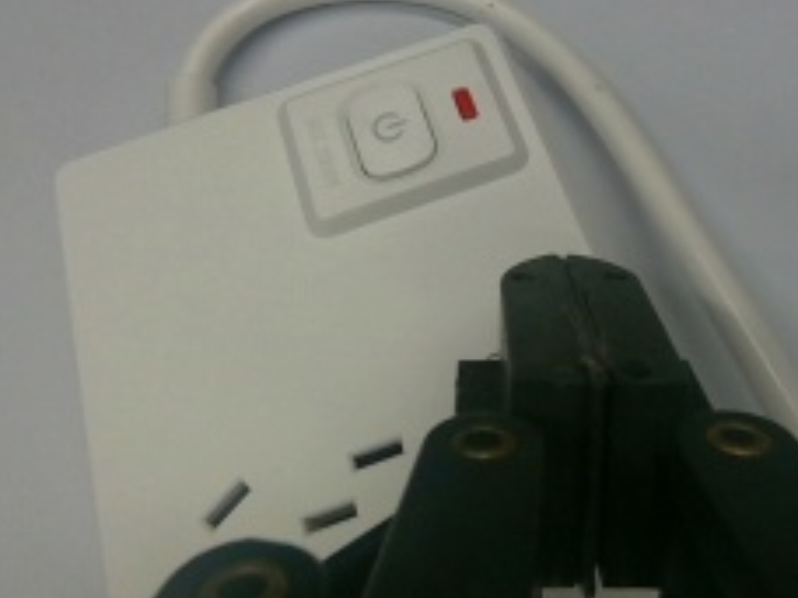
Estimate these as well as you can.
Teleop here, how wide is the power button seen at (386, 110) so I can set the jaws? About 1.3 cm.
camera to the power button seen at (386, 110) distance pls About 13.1 cm.
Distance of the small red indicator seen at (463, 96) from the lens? About 13.2 cm.
